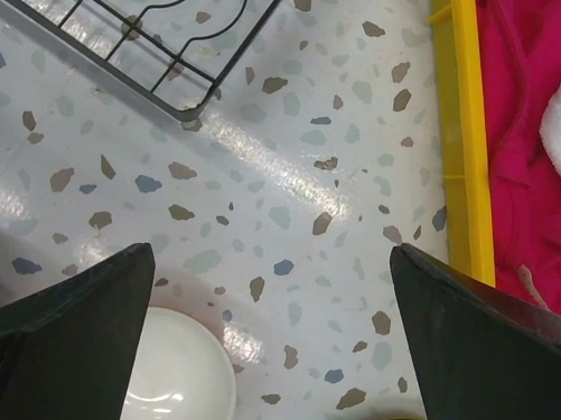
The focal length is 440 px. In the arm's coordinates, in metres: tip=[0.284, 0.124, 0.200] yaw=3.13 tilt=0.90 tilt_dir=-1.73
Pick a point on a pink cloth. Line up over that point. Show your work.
Pink cloth: at (542, 21)
Spot straight below the gripper: (226, 224)
Offset right in the image ≈ 0.211 m
Offset up in the image ≈ 0.141 m
Image right, in the arm's axes = (cos(yaw), sin(yaw)) = (cos(3.13), sin(3.13)) = (-1.000, 0.012)
Image up, in the arm's axes = (-sin(yaw), cos(yaw)) = (-0.012, -1.000)
Move = offset right × image right + offset up × image up = 0.211 × (-1.000, 0.012) + 0.141 × (-0.012, -1.000) = (-0.213, -0.138) m
Target = tip + move = (0.284, 0.124) + (-0.213, -0.138) = (0.071, -0.014) m
Length of the move = √((-0.213)² + (-0.138)²) = 0.254 m
Lined up before moving (within 0.02 m)? 0.254 ≥ 0.02, so no
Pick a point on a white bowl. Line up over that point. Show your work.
White bowl: at (179, 404)
Spot straight below the gripper: (226, 224)
Offset right in the image ≈ -0.035 m
Offset up in the image ≈ -0.136 m
Image right, in the arm's axes = (cos(yaw), sin(yaw)) = (cos(3.13), sin(3.13)) = (-1.000, 0.012)
Image up, in the arm's axes = (-sin(yaw), cos(yaw)) = (-0.012, -1.000)
Move = offset right × image right + offset up × image up = -0.035 × (-1.000, 0.012) + (-0.136) × (-0.012, -1.000) = (0.037, 0.136) m
Target = tip + move = (0.284, 0.124) + (0.037, 0.136) = (0.321, 0.260) m
Length of the move = √(0.037² + 0.136²) = 0.141 m
Lined up before moving (within 0.02 m)? 0.141 ≥ 0.02, so no
